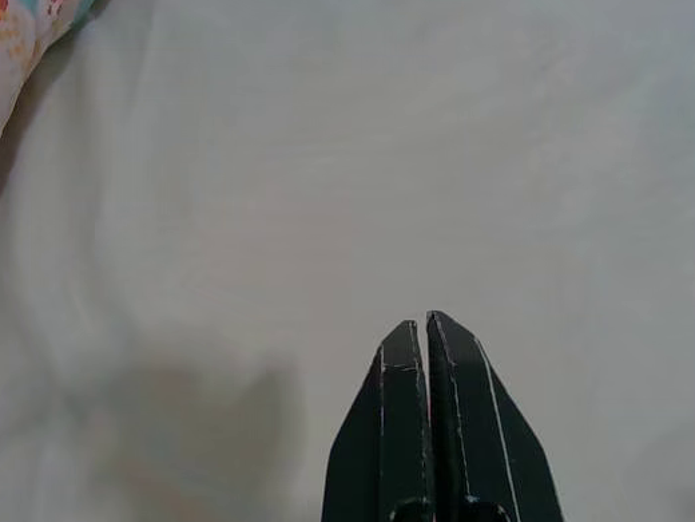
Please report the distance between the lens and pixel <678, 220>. 28.6 centimetres
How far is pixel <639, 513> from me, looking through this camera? 21.7 centimetres
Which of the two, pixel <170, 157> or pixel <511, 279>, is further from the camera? Pixel <170, 157>
